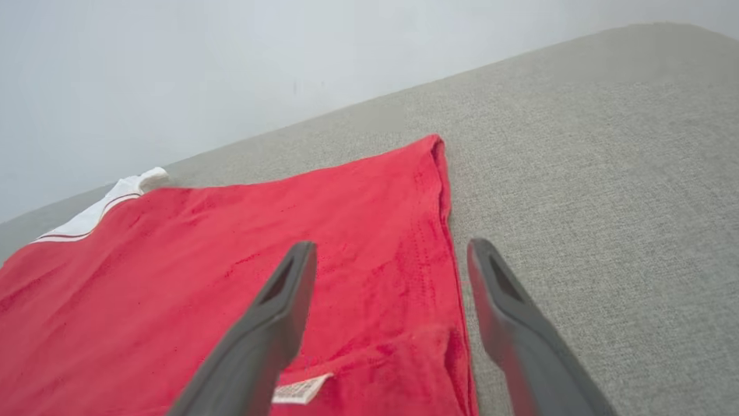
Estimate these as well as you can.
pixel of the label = [302, 389]
